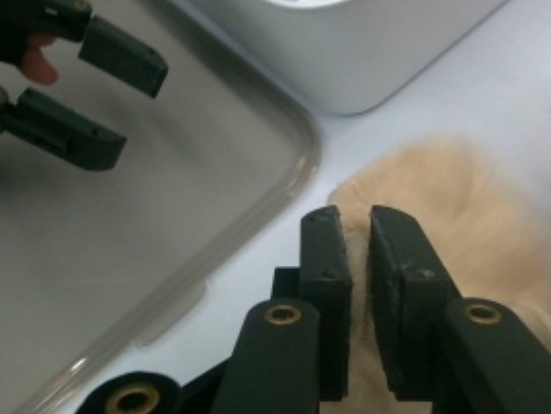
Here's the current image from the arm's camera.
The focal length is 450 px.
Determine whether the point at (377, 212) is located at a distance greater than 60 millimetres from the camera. Yes
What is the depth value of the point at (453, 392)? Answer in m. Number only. 0.07
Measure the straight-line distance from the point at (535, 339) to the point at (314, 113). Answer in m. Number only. 0.20
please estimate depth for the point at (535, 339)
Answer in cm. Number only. 6
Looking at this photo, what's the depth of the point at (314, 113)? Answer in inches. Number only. 10
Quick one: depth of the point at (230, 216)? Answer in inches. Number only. 9
